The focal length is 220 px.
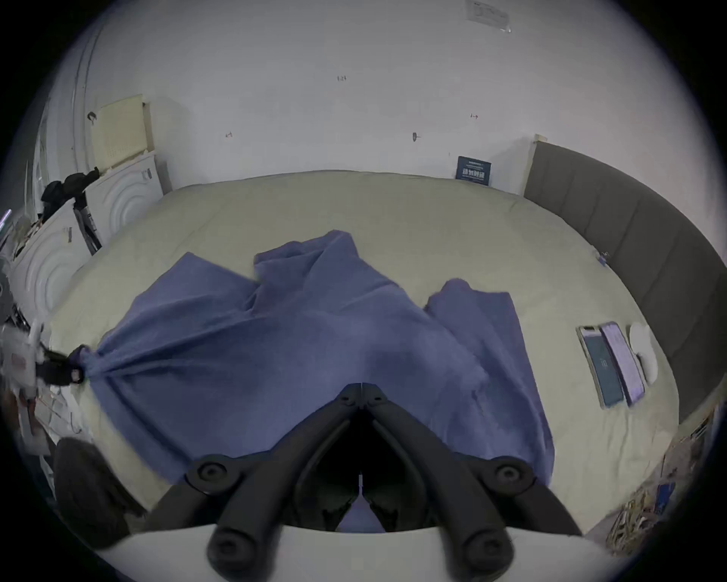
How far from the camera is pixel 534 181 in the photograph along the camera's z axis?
67.7 centimetres

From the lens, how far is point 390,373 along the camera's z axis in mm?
192

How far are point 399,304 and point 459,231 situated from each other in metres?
0.290

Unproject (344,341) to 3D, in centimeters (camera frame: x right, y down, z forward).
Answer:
(-1.9, 5.0, 21.5)

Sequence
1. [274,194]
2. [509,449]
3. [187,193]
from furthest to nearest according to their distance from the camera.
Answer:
[187,193], [274,194], [509,449]

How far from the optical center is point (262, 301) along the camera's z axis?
0.250 m

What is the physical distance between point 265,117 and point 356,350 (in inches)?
45.71

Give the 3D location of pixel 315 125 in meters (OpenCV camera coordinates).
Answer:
(-0.221, -0.767, 0.783)

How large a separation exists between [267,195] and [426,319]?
2.129 feet

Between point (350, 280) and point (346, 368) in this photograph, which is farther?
point (350, 280)

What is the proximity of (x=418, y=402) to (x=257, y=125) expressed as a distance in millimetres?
1253

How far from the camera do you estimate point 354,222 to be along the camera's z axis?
0.444 meters

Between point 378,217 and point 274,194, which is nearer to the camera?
point 378,217

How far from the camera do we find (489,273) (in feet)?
1.050

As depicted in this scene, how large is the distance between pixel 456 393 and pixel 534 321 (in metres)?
0.182

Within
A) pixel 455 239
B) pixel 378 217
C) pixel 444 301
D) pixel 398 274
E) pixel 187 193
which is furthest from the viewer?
pixel 187 193

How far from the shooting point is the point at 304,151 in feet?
2.856

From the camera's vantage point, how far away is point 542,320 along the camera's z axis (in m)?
0.245

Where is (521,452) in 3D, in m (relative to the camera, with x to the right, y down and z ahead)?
(0.148, 0.150, 0.126)

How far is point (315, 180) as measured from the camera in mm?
743

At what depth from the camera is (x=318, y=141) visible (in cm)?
83.4

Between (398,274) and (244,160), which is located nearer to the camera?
(398,274)

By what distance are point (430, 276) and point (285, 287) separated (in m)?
0.208
